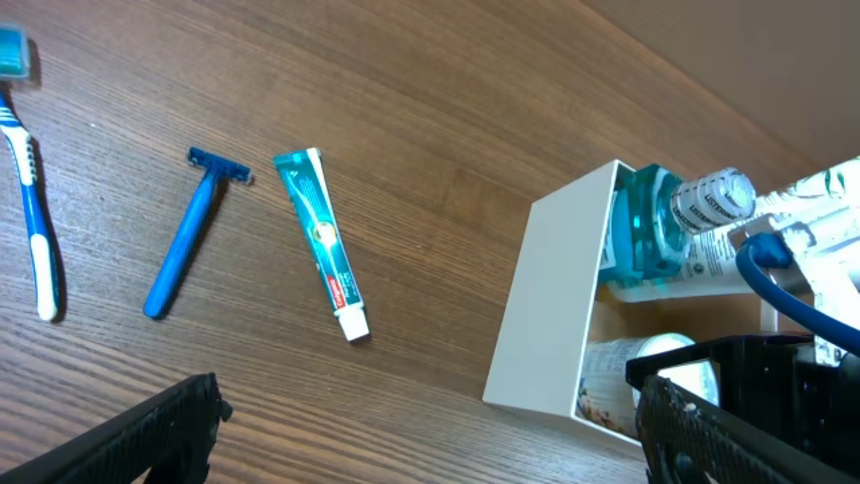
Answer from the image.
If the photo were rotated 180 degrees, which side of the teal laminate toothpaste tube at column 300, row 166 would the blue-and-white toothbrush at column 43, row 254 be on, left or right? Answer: right
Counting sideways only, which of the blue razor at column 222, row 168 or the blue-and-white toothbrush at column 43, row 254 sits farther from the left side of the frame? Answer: the blue razor
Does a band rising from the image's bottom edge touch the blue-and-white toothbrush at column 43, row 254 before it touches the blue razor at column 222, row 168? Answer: yes
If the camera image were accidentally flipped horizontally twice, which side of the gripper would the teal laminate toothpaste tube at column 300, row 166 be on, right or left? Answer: left
